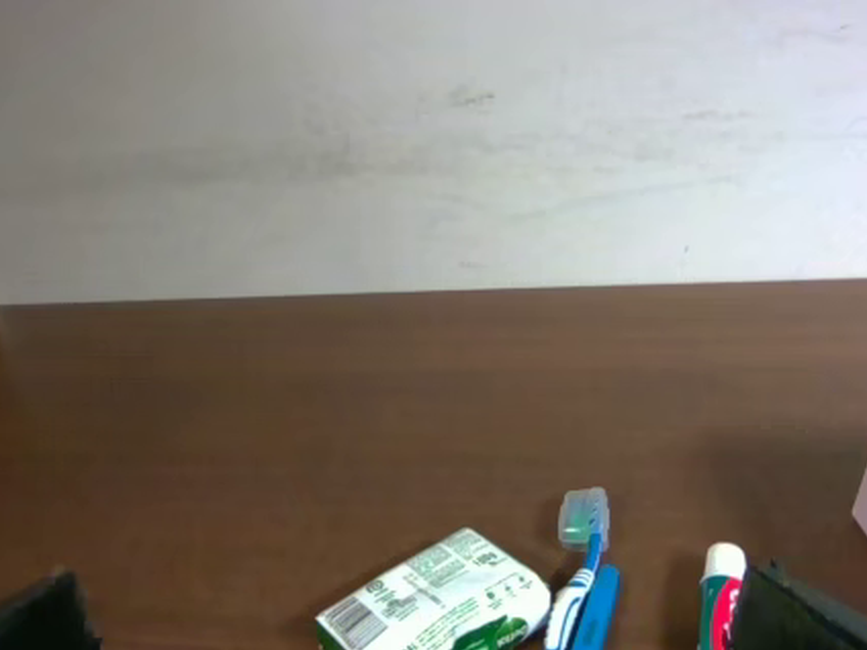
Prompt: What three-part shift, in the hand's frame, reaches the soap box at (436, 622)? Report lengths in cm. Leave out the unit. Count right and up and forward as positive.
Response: (0.8, -13.0, 11.8)

